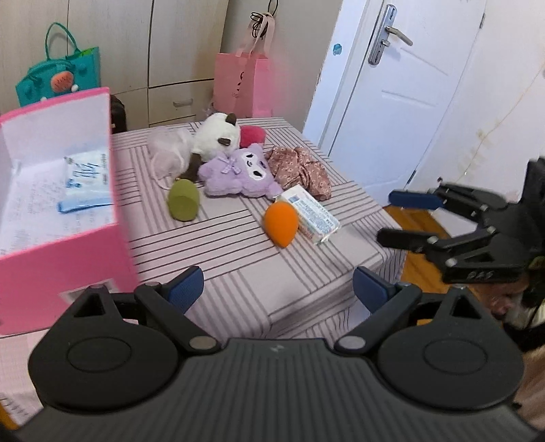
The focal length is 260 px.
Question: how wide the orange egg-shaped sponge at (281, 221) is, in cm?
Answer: 4.2 cm

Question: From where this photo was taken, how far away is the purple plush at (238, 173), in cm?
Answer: 33.2 cm

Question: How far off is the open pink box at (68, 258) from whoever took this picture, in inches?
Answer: 4.8 in

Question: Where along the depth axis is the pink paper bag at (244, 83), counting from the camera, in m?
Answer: 0.805 m

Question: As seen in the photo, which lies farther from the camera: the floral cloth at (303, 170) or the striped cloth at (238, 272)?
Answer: the floral cloth

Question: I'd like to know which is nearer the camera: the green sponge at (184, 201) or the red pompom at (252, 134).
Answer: the green sponge

